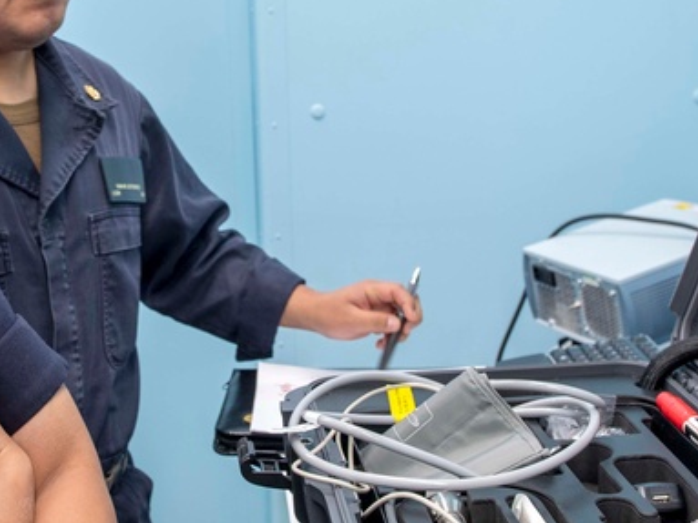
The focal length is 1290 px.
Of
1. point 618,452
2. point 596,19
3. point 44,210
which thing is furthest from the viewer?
point 596,19

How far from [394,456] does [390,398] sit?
13 centimetres

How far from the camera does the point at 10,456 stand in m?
1.17

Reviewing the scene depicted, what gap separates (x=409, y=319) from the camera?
1770mm

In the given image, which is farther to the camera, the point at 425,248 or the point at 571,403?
the point at 425,248

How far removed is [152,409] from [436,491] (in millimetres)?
1776

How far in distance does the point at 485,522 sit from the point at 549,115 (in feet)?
4.64

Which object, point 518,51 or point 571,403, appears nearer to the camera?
point 571,403

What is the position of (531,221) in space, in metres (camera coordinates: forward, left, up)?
(2.46, -0.34, 0.08)

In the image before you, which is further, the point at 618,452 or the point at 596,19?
the point at 596,19

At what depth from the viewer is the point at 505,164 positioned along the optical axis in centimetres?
243

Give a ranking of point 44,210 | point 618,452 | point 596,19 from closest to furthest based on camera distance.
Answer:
point 618,452, point 44,210, point 596,19

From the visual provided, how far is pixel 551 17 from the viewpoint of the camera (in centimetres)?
237

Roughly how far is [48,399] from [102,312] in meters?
0.49

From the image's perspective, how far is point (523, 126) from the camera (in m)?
2.41

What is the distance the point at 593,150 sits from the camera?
2.43 m

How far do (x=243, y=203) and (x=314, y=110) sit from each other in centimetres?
38

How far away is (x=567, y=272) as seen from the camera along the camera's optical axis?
1.94 meters

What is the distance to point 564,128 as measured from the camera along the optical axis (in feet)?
7.92

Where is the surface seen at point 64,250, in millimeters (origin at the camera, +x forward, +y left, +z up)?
(1719, 380, 15)

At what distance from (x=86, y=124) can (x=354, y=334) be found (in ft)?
1.54

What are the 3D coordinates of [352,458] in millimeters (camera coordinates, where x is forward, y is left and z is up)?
(1201, -3, -182)

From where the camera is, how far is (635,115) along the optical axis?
2.41 metres
